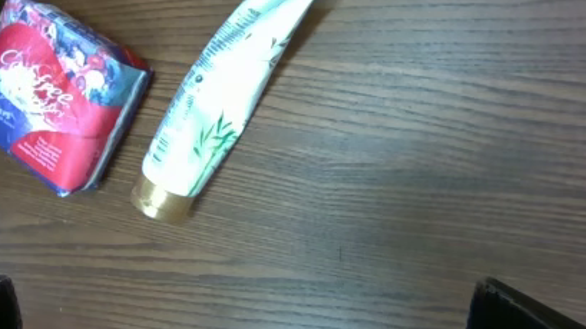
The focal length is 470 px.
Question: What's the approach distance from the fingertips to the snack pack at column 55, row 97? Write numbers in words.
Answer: Twenty-six centimetres

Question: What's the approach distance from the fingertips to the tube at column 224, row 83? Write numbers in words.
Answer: Twenty-five centimetres

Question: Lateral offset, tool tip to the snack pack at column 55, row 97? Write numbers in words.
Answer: Left fourteen centimetres

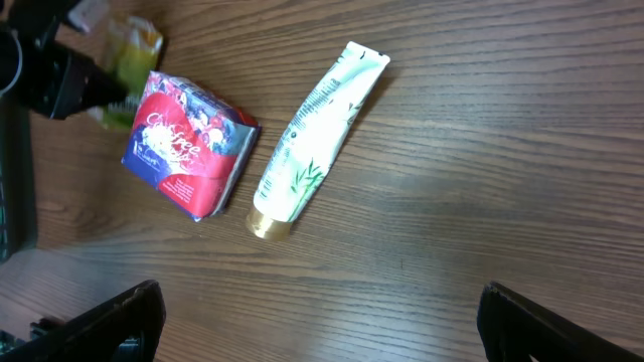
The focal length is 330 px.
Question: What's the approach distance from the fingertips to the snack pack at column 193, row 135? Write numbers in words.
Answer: Twenty-five centimetres

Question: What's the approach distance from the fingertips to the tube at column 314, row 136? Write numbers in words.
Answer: Twenty-two centimetres

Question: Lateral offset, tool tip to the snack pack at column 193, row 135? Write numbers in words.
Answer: Left thirteen centimetres

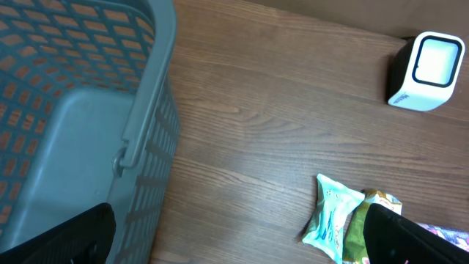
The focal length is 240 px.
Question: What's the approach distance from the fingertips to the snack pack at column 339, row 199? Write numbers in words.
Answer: Twenty-five centimetres

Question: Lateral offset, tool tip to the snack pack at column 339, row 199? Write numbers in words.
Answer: Right eighteen centimetres

